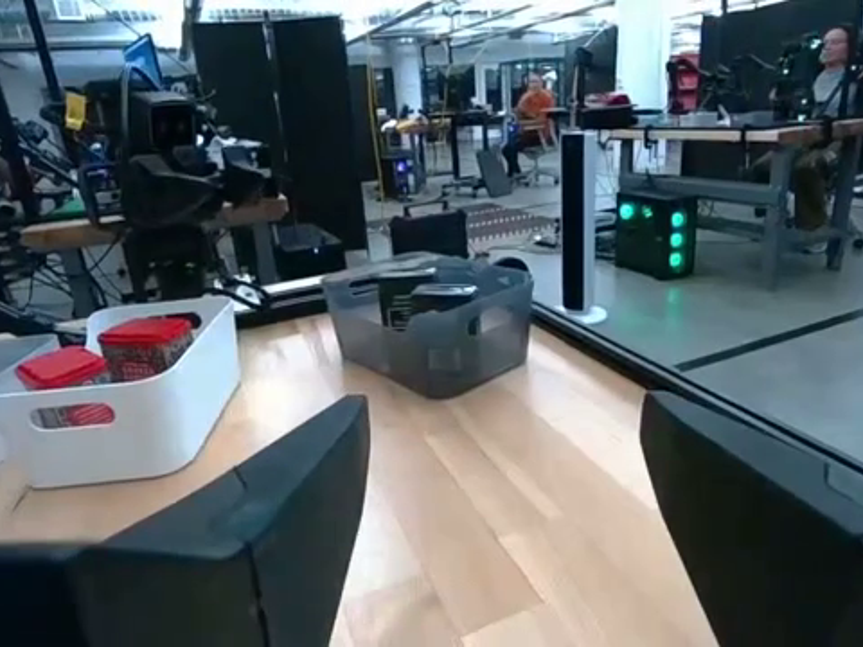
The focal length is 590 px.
<question>What is the current distance between the fingertips and the red box at (148, 342)? Give it in cm. Round it. Return JSON.</question>
<answer>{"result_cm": 44}</answer>
